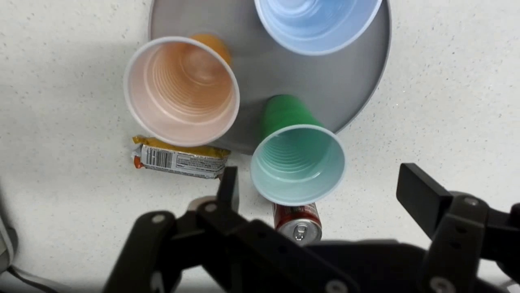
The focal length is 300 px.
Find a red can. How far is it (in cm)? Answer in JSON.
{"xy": [297, 219], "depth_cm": 33.9}
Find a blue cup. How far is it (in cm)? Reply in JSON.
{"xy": [315, 27], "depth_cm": 26.7}
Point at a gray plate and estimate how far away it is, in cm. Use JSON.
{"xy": [333, 80], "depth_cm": 36.1}
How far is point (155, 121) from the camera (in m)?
0.265
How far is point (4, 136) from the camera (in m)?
0.384
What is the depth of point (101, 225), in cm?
46.8
